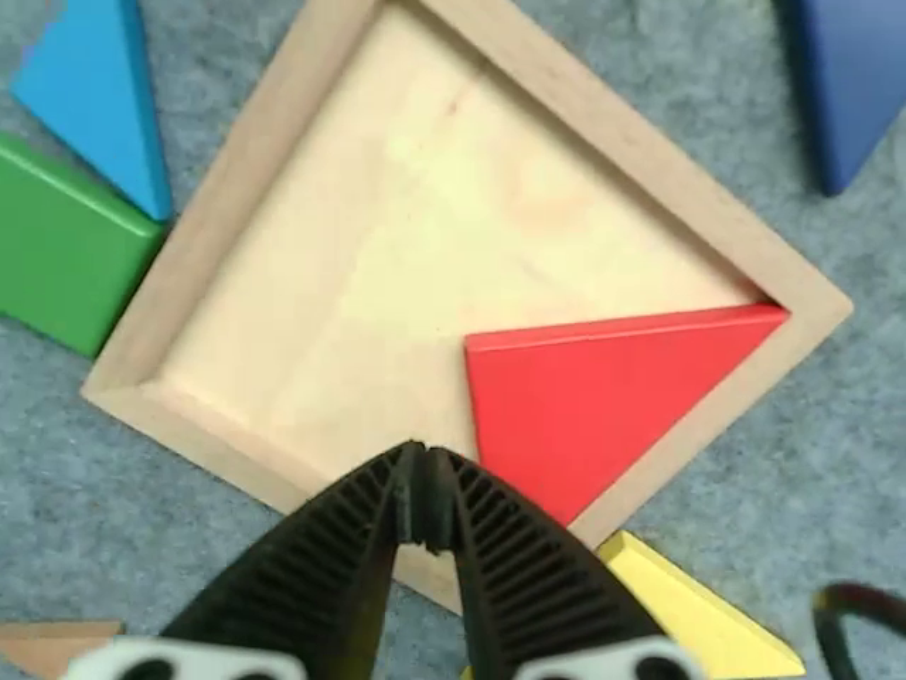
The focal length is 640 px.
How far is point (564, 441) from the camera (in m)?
0.145
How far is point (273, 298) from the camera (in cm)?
13.9
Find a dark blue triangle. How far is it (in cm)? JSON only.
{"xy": [851, 78], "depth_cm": 11.5}
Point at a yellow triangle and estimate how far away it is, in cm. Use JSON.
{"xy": [692, 609], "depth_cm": 16.6}
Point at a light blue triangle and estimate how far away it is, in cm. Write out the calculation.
Location: (94, 94)
Opposite edges: (42, 121), (153, 103)
Span in pixels = sqrt((153 - 42)^2 + (121 - 103)^2) = 112 px
Actual span ≈ 2.0 cm
Depth = focal length * actual span / span in pixels = 640 * 2.0 / 112 = 11.4 cm
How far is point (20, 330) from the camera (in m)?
0.147
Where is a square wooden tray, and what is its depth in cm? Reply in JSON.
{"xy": [228, 197], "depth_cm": 12.5}
